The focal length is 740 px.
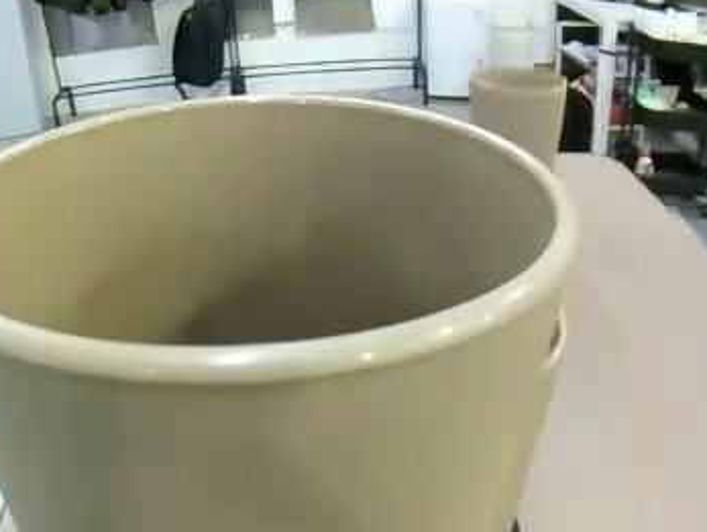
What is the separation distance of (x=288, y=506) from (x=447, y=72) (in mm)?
4165

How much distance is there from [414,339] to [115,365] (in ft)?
0.079

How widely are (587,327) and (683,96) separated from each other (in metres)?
2.655

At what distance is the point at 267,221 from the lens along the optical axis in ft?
0.401

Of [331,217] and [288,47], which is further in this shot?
[288,47]

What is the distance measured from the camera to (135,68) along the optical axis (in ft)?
13.033

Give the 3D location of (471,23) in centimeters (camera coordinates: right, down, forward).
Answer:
(67.2, -133.6, 389.9)

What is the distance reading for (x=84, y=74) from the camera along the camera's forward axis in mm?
3952

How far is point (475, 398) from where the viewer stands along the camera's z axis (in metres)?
0.067

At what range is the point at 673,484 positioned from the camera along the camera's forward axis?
0.430 meters

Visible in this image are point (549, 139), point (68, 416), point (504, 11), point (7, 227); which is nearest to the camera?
point (68, 416)

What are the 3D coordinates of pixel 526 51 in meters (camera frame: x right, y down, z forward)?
(1.014, -1.237, 4.075)

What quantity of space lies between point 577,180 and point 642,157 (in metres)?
2.211

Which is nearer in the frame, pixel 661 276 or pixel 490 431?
pixel 490 431

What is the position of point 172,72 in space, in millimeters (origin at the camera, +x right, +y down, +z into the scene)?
(-997, -1119, 4013)

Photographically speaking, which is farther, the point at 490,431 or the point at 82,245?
the point at 82,245

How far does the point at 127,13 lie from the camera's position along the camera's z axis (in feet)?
12.491

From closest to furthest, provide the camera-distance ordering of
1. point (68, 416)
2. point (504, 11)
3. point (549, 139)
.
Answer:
point (68, 416)
point (549, 139)
point (504, 11)

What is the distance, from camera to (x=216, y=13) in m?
3.663

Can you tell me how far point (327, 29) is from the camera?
3.990 metres

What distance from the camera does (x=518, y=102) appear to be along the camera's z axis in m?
0.597

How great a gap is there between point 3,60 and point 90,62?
1.655 feet

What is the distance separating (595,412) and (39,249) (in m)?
0.457
